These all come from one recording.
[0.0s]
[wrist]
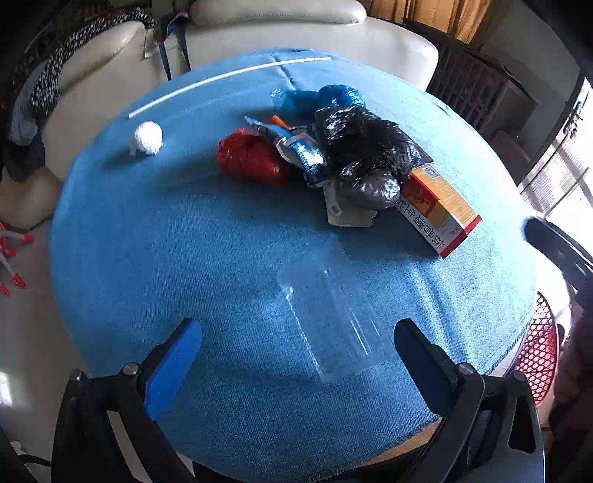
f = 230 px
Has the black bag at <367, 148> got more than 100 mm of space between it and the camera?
yes
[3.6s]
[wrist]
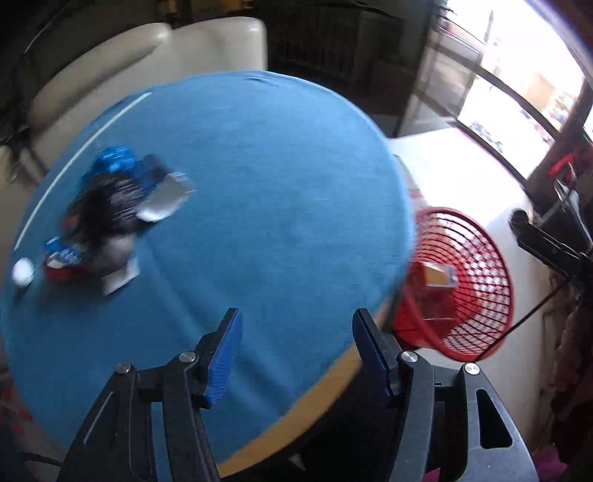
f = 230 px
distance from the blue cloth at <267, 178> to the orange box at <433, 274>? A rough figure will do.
about 310 mm
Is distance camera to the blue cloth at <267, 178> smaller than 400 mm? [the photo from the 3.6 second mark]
yes
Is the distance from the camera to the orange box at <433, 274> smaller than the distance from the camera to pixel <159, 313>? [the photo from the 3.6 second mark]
no
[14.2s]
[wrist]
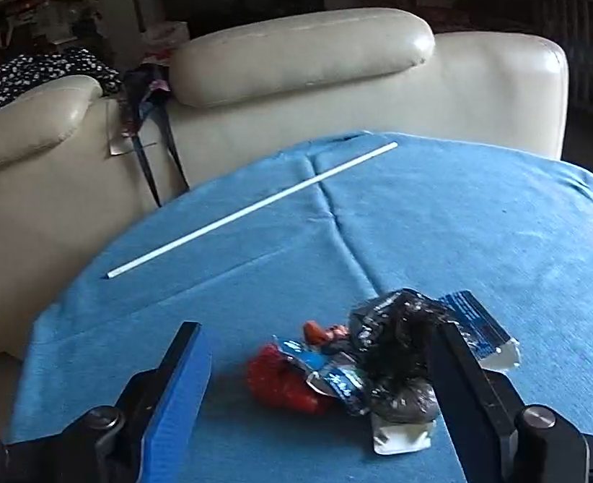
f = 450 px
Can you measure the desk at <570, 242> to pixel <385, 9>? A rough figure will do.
about 603 mm
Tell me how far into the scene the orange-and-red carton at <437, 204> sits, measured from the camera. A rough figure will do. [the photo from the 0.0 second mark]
about 171 mm
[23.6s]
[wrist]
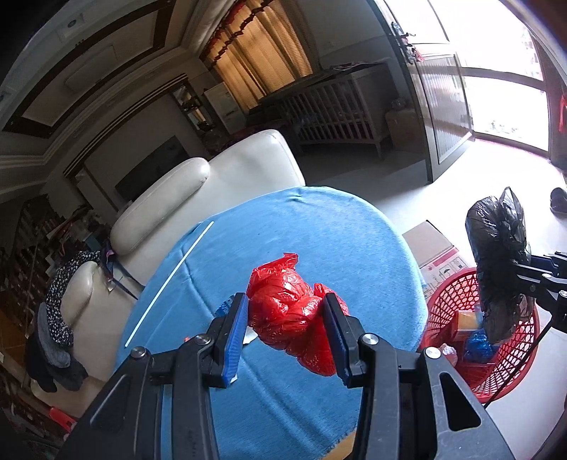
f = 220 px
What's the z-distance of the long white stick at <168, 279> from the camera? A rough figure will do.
about 654 mm
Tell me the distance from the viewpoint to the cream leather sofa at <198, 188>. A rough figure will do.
about 797 mm
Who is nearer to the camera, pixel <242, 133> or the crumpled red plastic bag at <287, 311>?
the crumpled red plastic bag at <287, 311>
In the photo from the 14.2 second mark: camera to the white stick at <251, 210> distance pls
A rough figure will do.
about 694 mm
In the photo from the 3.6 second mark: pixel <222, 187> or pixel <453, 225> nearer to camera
pixel <222, 187>
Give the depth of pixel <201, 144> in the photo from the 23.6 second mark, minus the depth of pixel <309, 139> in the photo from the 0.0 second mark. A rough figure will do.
3920 mm
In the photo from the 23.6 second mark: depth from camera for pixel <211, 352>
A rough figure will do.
about 73 mm
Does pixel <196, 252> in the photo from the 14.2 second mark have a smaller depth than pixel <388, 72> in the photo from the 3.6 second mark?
yes
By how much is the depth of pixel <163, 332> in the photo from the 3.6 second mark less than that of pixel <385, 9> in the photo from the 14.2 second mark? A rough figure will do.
646 mm
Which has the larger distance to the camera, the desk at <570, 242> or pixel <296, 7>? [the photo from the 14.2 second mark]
pixel <296, 7>
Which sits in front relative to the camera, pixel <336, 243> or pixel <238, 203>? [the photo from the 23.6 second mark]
pixel <336, 243>
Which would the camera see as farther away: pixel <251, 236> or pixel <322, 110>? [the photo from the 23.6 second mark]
pixel <322, 110>
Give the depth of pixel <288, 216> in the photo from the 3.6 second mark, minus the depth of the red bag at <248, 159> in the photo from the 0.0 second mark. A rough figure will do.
35 mm
